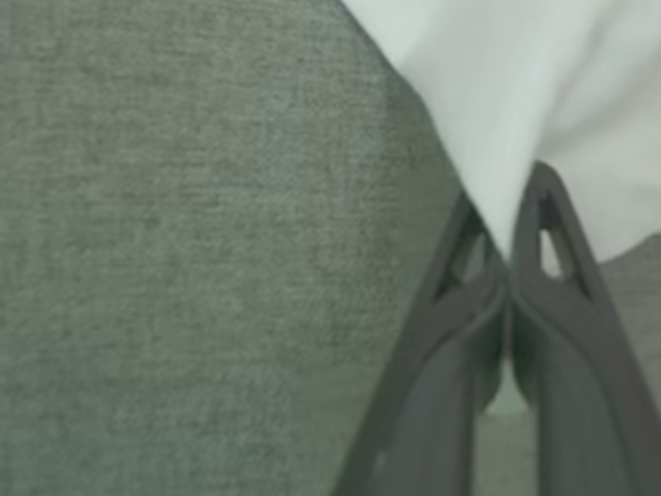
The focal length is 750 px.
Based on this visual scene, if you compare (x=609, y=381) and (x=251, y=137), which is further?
(x=251, y=137)

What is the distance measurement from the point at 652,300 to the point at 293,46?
79 mm

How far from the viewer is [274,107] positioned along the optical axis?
0.403ft

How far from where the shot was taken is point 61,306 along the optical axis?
0.380 feet

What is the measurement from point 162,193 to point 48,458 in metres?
0.040

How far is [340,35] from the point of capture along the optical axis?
0.126 meters

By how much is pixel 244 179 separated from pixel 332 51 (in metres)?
0.026

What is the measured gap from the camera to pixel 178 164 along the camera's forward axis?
12.0cm

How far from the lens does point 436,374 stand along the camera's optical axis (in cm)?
7.4

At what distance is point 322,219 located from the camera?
0.401 ft

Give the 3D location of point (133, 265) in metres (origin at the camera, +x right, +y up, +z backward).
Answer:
(-0.028, -0.002, -0.118)

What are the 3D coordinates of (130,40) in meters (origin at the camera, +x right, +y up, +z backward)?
(-0.030, 0.032, -0.121)

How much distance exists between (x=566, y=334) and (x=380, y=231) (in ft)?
0.174

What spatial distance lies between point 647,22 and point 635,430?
74 mm

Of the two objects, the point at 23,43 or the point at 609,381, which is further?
the point at 23,43

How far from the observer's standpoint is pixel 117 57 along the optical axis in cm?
12.0

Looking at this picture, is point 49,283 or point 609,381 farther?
point 49,283

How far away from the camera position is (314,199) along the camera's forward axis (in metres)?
0.123

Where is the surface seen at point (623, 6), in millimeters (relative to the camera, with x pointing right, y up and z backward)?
(47, 39, -110)

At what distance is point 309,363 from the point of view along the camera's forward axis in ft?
0.396

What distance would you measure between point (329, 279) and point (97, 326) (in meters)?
0.034
